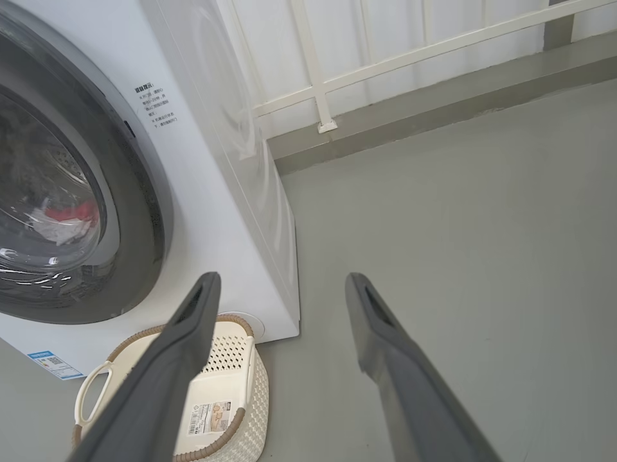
The distance from the camera to the spot at (29, 176) is four hundred ninety-four millimetres.
The 3D distance between the spot at (227, 196) and the spot at (29, 176) comes to three hundred seventy-seven millimetres.
Along the camera's viewing axis, the spot at (240, 249) is four hundred eighty millimetres out.
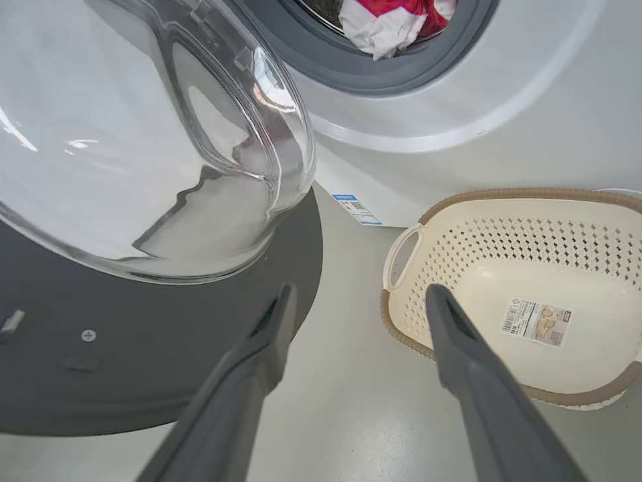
The distance from the camera to the spot at (446, 244) is five hundred seventeen millimetres.
The 3D distance between the spot at (398, 452) and the spot at (446, 244) comes to three hundred thirty-one millimetres.
Along the camera's viewing axis, the spot at (342, 161) is five hundred seventy-five millimetres out.
